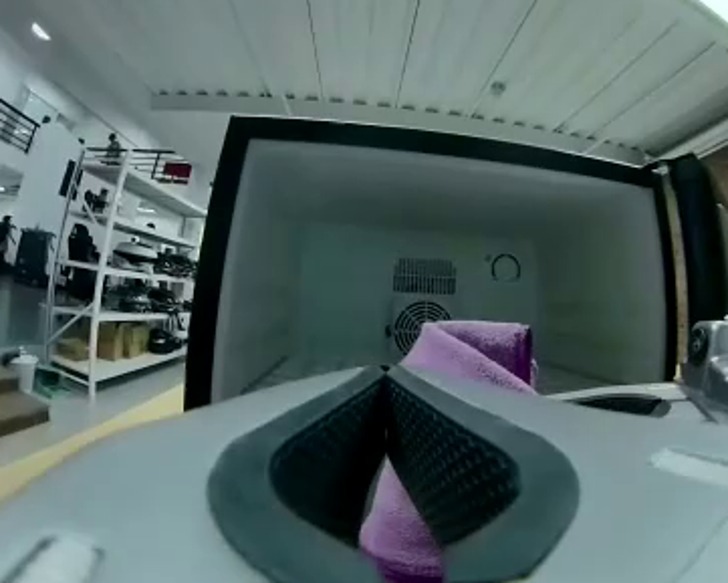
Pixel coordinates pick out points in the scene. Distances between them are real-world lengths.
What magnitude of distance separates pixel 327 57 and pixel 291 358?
2.46 metres

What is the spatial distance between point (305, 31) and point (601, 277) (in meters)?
2.39

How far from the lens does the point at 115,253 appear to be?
2.48 m

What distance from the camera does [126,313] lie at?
243.3 cm

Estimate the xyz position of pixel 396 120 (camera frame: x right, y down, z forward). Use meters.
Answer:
(0.301, -1.636, 2.596)

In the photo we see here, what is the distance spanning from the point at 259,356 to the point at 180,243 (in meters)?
3.48

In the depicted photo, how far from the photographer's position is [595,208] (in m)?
0.26

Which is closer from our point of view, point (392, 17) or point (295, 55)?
point (392, 17)

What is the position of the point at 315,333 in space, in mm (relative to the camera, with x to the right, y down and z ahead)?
(-64, 57, 413)

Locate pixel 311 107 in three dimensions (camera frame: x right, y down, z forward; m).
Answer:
(-0.537, -1.747, 2.571)

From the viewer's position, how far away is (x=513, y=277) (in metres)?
0.42

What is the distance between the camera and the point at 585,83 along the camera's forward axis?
1763 mm

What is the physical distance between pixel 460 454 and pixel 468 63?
2.61 meters

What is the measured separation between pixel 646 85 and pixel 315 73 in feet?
9.58

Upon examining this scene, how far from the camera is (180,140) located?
10.527ft

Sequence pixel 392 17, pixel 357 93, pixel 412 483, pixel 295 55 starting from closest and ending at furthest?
pixel 412 483
pixel 392 17
pixel 295 55
pixel 357 93

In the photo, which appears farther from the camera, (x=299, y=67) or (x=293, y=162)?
(x=299, y=67)

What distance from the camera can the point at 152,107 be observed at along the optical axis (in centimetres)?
248.8

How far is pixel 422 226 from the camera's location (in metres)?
0.39

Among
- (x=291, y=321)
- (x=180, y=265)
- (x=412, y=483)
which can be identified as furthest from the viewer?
(x=180, y=265)

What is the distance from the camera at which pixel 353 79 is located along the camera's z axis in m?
2.19

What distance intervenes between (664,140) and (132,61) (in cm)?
566.2

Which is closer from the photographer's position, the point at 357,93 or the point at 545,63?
the point at 545,63
